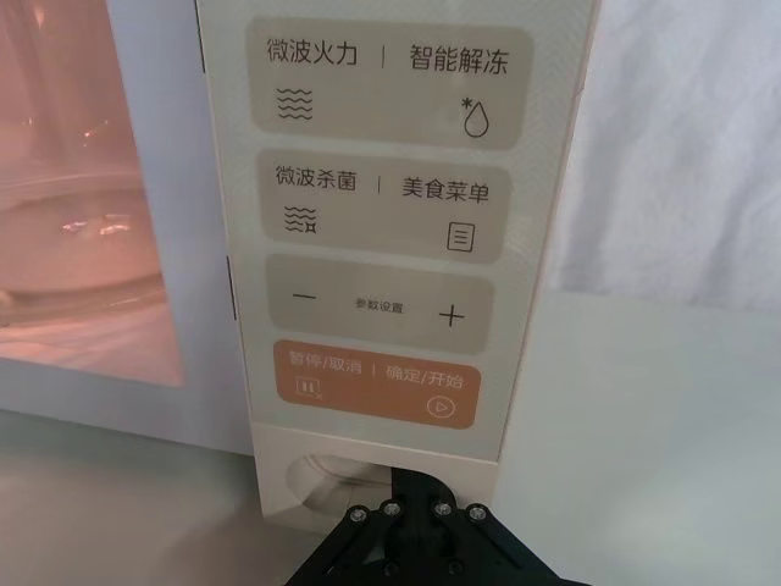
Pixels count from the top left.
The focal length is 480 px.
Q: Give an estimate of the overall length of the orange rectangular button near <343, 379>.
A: It measures roughly 5.9 centimeters.
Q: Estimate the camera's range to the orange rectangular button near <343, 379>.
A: Depth: 13.9 centimeters.
